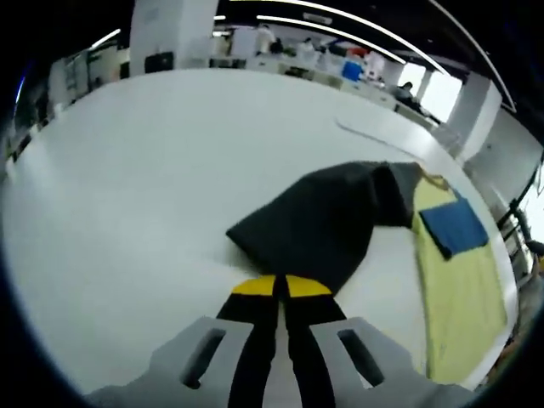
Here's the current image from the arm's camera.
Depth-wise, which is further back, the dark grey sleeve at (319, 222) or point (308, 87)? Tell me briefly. Probably point (308, 87).
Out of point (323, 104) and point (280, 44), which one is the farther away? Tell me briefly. Point (280, 44), it's more distant.
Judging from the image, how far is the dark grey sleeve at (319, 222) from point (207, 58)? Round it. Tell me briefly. 248 centimetres
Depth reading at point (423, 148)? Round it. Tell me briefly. Its depth is about 46 centimetres.
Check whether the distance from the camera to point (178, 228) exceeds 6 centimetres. Yes
